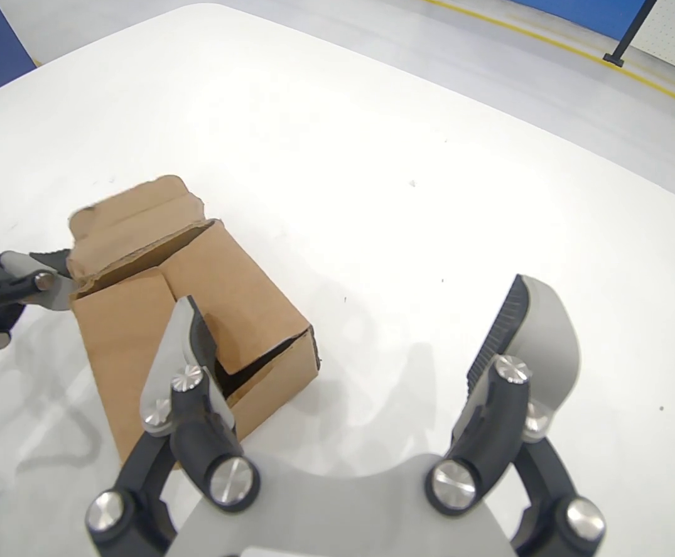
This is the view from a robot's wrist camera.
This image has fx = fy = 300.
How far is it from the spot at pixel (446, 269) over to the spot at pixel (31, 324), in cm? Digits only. 31.4
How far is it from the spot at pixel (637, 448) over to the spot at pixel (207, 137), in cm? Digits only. 43.6
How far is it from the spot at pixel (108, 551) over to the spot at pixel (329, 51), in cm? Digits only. 52.2
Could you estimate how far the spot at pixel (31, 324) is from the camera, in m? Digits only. 0.197
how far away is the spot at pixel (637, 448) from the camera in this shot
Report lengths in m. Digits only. 0.182
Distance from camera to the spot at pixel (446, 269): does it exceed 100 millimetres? Yes.
